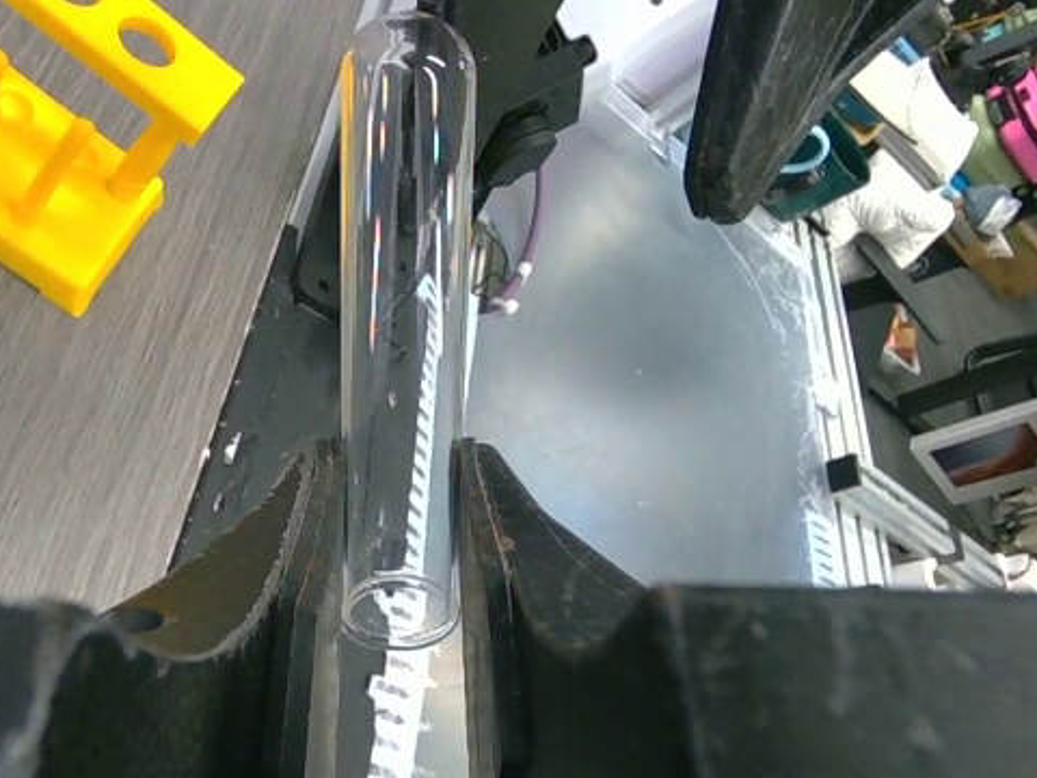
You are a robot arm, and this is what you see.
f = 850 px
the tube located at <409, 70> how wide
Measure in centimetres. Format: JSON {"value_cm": 2}
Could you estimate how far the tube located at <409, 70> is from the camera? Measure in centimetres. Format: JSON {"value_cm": 13}
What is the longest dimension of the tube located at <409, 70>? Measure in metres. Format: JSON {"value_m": 0.10}
